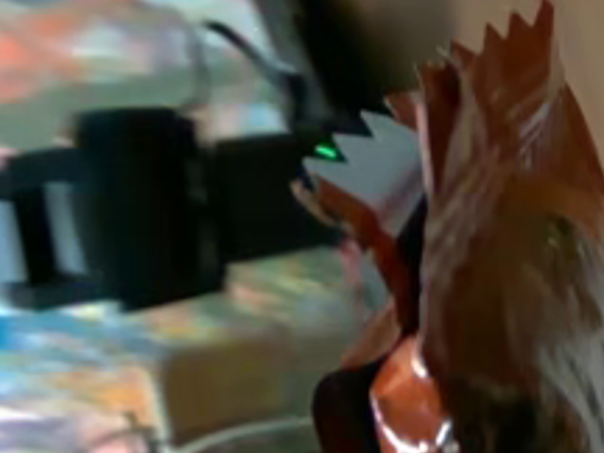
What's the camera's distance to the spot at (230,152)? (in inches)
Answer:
I'd estimate 18.1 inches.
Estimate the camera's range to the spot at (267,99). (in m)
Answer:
0.545 metres from the camera.
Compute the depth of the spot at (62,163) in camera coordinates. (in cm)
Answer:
42.7 centimetres.
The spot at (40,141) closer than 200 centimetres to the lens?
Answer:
Yes
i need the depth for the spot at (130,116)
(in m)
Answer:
Roughly 0.440 metres.
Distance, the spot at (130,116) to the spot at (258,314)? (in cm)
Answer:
About 129.8 centimetres.
